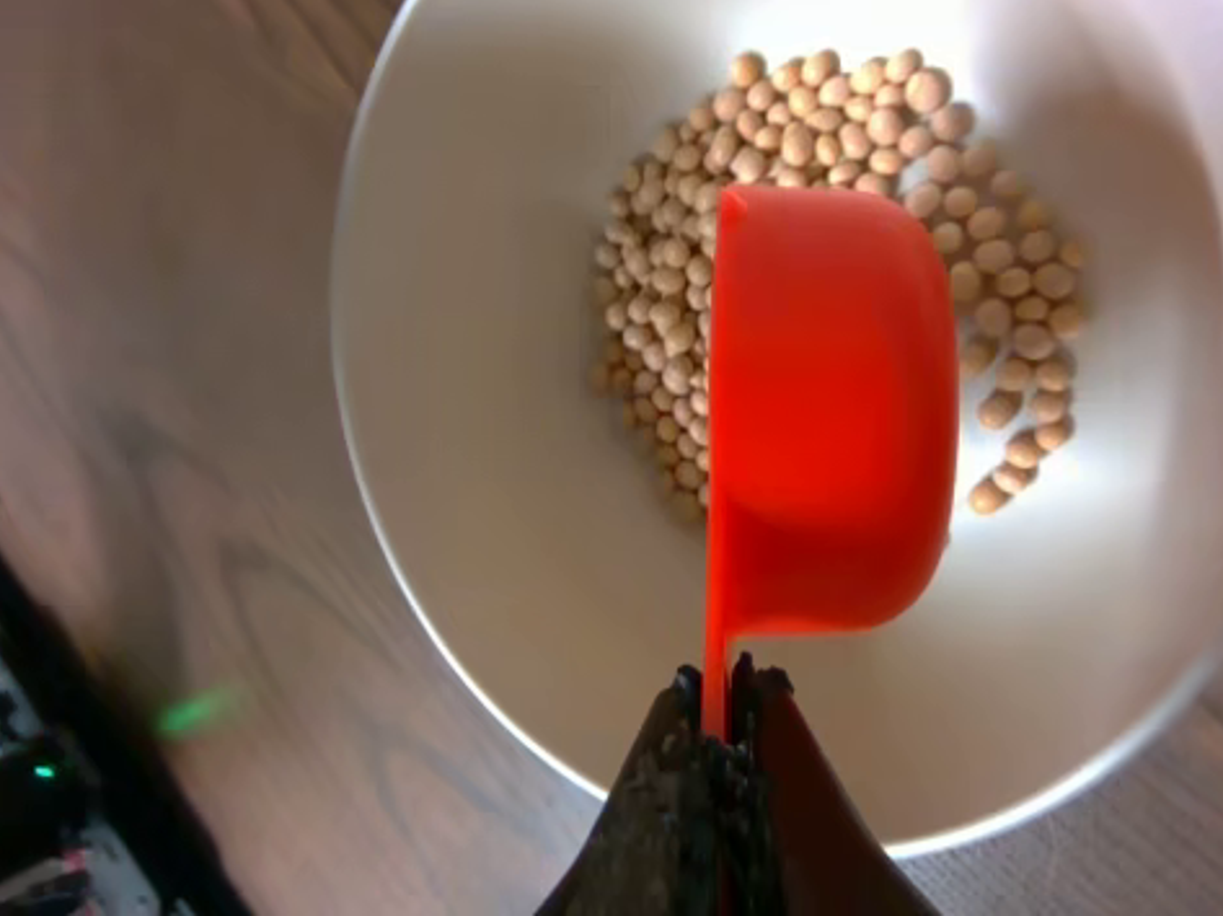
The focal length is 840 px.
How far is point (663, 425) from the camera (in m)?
0.203
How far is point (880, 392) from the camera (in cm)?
9.3
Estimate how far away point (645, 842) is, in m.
0.066
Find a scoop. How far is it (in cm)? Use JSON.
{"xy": [836, 355], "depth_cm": 9.2}
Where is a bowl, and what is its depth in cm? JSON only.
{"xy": [983, 705], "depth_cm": 13.9}
